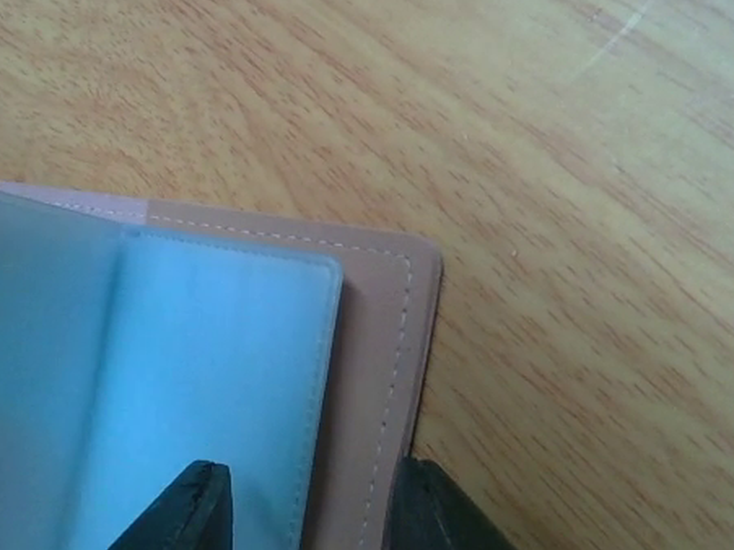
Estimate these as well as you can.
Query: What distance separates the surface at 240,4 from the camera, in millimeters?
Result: I'd estimate 118 millimeters.
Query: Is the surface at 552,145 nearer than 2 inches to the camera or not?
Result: no
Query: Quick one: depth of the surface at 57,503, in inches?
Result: 4.1 inches.
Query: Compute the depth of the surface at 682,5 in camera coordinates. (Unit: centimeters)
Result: Somewhere near 8.9 centimeters.
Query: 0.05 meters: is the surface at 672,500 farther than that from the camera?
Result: yes
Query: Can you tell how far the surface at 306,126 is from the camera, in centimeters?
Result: About 11.1 centimeters from the camera.
